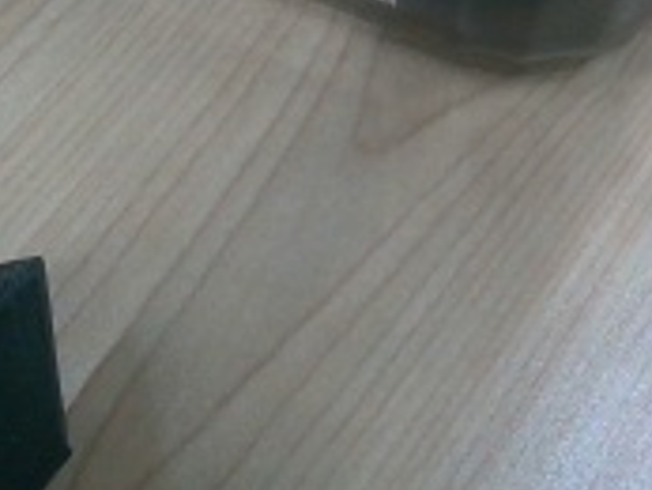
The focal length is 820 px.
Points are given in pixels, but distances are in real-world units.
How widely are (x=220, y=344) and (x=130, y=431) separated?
0.048ft

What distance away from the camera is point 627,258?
10.5cm

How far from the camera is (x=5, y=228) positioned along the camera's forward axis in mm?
111

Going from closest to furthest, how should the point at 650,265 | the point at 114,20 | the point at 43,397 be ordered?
the point at 43,397 → the point at 650,265 → the point at 114,20

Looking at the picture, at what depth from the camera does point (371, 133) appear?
115 millimetres

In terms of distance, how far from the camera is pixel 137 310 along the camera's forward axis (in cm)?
10.5

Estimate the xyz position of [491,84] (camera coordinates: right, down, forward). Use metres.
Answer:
(0.024, -0.023, 0.119)

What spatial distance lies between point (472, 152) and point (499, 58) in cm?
1.7

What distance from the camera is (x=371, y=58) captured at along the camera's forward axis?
12.2 centimetres

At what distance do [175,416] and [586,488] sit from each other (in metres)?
0.049

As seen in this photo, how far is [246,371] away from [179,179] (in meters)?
0.029

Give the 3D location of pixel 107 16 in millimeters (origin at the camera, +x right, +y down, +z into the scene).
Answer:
(-33, -34, 127)

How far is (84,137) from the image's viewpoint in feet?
0.384

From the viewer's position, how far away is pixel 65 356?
103mm

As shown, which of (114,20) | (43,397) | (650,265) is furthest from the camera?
(114,20)

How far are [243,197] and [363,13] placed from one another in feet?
0.119

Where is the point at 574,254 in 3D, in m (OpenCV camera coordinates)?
(0.033, 0.001, 0.106)

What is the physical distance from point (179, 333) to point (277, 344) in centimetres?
1.2

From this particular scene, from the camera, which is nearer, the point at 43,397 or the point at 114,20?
the point at 43,397

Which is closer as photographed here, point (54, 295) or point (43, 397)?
point (43, 397)

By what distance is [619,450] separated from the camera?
9.4 cm

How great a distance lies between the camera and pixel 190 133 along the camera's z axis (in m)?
0.117
